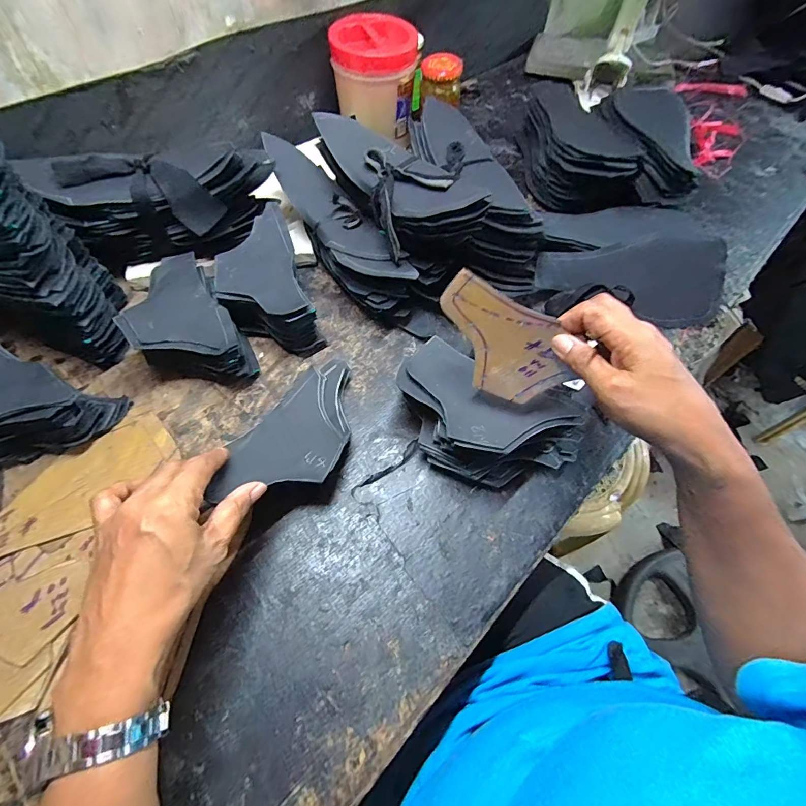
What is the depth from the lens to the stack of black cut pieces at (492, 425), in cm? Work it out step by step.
Opposite edges: (396, 381), (576, 457)
True size across the view: about 18.0 cm
Size in the image = sqrt((576 - 396)^2 + (457 - 381)^2) = 195 px
Focal length: about 400 px
Distance from the camera = focal length * true size / size in the image = 400 * 18.0 / 195 = 36.9 cm
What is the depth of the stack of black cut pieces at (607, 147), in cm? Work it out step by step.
Opposite edges: (519, 146), (690, 146)
True size across the view: about 24.8 cm
Size in the image = 690 - 519 = 171 px
Distance from the camera = focal length * true size / size in the image = 400 * 24.8 / 171 = 58.0 cm
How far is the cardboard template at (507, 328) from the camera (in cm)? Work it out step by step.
Opposite edges: (465, 269), (523, 404)
True size across the view: about 11.6 cm
Size in the image = sqrt((523 - 465)^2 + (404 - 269)^2) = 147 px
Distance from the camera = focal length * true size / size in the image = 400 * 11.6 / 147 = 31.6 cm
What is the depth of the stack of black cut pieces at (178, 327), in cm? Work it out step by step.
Opposite edges: (163, 259), (244, 383)
True size across the view: about 15.5 cm
Size in the image = sqrt((244 - 163)^2 + (383 - 259)^2) = 148 px
Distance from the camera = focal length * true size / size in the image = 400 * 15.5 / 148 = 41.9 cm
